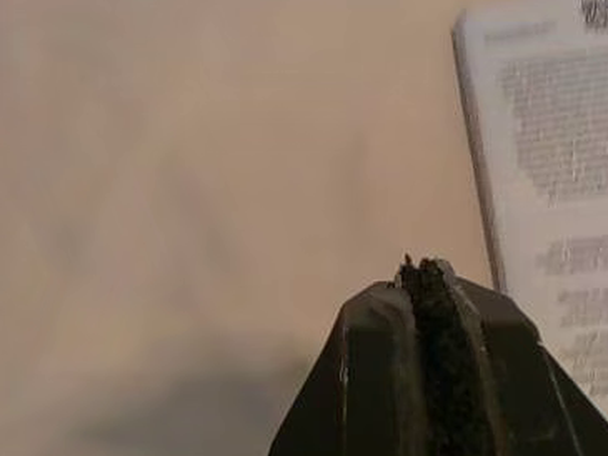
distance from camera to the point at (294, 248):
0.246 m
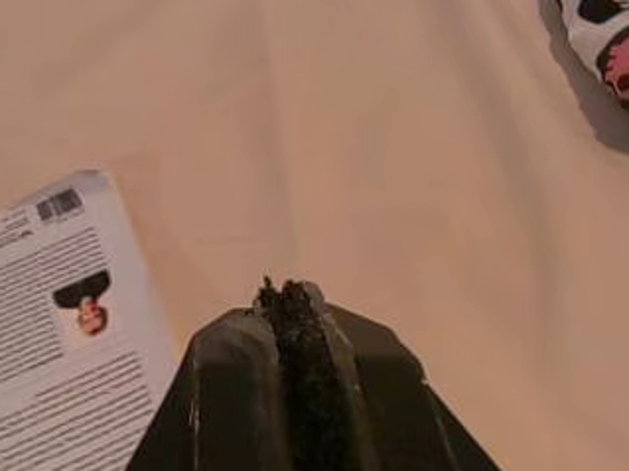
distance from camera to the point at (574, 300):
0.385 m
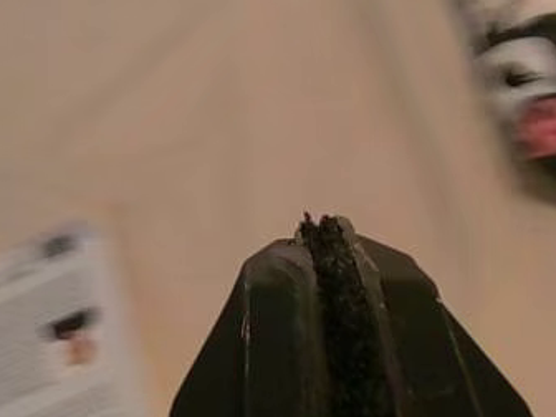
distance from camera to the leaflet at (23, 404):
0.364 m
